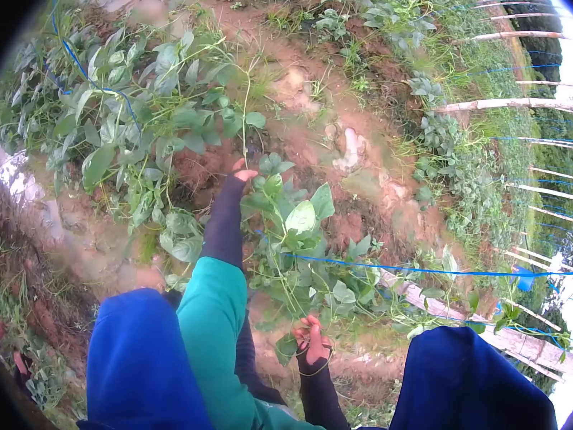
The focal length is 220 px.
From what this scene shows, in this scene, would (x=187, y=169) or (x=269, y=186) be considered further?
(x=187, y=169)

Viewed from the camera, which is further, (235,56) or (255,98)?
(255,98)

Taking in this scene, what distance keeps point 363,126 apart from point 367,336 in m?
1.358

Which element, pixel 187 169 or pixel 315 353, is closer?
pixel 315 353

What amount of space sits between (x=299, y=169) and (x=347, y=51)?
620mm

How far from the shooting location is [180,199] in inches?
27.99

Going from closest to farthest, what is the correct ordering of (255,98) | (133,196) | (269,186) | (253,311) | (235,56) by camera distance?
1. (133,196)
2. (269,186)
3. (235,56)
4. (255,98)
5. (253,311)

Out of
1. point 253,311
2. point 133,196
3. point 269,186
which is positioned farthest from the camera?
point 253,311

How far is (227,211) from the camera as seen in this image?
431 millimetres

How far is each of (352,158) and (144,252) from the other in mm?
1075

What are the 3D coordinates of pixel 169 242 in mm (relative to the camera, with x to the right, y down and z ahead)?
(-329, 73, 552)

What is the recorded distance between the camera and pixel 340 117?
100.7 cm

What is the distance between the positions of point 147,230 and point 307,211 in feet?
2.224

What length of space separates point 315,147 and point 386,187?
0.544 meters

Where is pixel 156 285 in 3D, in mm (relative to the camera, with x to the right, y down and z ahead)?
(-589, 306, 829)

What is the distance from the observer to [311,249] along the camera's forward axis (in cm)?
44.5

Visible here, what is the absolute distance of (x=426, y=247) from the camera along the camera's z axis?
143.3 cm

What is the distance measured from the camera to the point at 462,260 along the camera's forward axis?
74.13 inches

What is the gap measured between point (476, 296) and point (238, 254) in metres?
0.507

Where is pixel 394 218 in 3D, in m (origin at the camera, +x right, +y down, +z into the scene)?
(0.685, 0.019, 1.285)

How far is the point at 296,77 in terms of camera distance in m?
0.892

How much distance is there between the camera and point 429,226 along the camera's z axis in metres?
1.424

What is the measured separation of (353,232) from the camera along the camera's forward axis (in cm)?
100.4
